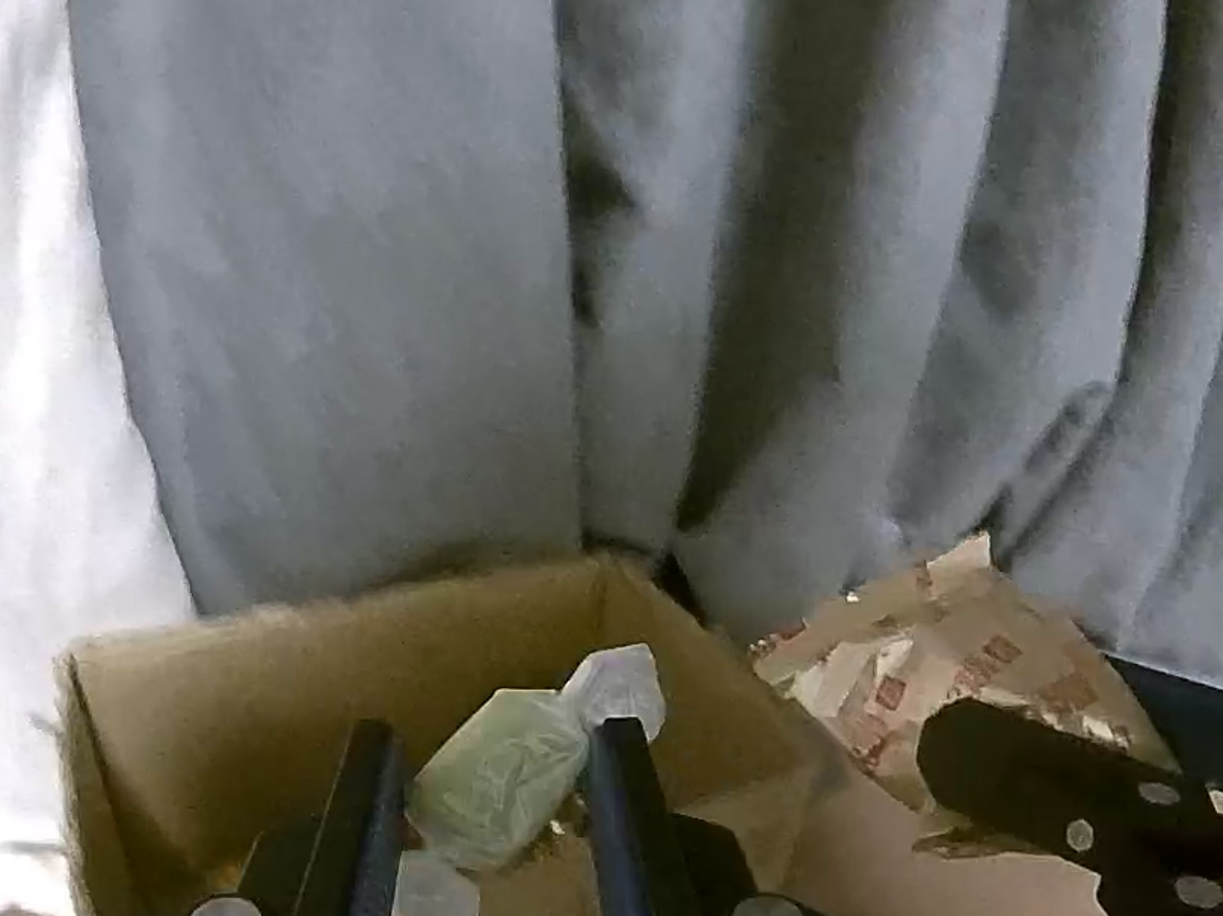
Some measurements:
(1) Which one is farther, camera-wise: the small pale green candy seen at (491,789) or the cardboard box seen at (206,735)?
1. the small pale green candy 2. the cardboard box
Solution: 2
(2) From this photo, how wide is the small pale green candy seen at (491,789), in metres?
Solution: 0.018 m.
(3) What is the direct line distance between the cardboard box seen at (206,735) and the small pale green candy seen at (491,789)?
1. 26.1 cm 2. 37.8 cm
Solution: 1
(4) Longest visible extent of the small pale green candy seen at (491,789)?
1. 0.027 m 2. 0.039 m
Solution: 1
